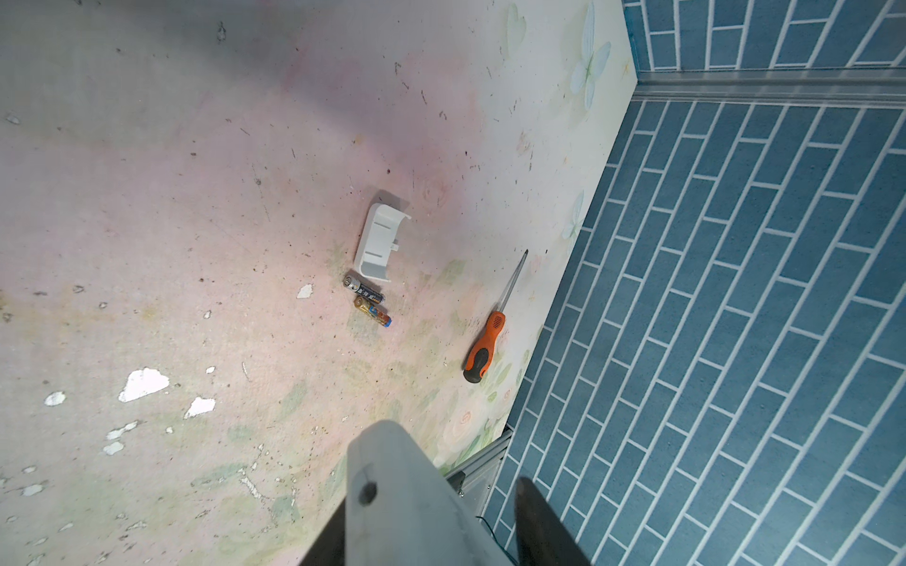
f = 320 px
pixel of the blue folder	not in the image
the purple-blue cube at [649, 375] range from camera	purple-blue cube not visible
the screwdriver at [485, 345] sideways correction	right 7cm
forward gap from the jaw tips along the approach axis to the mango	no mango visible
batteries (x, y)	[364, 290]
